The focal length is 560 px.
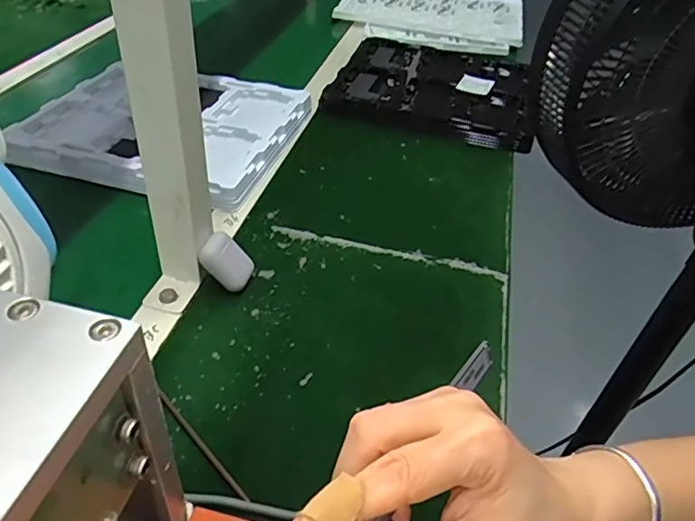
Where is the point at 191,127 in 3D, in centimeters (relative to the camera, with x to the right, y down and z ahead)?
(-12.7, -10.8, 45.3)

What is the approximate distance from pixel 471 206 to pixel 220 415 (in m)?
0.411

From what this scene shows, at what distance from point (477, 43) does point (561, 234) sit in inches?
16.88

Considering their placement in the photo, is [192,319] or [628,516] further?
[192,319]

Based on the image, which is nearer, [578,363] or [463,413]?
[463,413]

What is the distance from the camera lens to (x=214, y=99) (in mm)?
801

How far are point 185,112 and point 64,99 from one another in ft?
1.414

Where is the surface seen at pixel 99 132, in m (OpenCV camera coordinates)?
(-0.313, -0.161, 0.703)

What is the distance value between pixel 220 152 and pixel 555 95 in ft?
1.277

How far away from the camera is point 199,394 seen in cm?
45.3

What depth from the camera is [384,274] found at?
22.39 inches

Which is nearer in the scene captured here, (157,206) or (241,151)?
(157,206)

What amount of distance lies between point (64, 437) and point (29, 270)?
0.279 meters

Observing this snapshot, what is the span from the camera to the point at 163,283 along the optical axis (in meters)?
0.536

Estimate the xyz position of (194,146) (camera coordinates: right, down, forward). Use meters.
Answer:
(-0.128, -0.095, 0.465)

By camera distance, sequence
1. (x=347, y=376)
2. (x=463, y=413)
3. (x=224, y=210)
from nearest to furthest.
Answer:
(x=463, y=413) → (x=347, y=376) → (x=224, y=210)

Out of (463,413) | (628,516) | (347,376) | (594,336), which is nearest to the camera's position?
(463,413)

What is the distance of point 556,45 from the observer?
1.552 feet

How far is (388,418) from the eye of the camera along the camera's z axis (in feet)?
0.722

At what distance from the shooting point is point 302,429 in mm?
439

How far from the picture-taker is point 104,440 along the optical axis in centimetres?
19.1

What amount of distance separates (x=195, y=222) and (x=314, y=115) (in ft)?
1.204

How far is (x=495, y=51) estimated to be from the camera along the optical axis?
1.009 metres
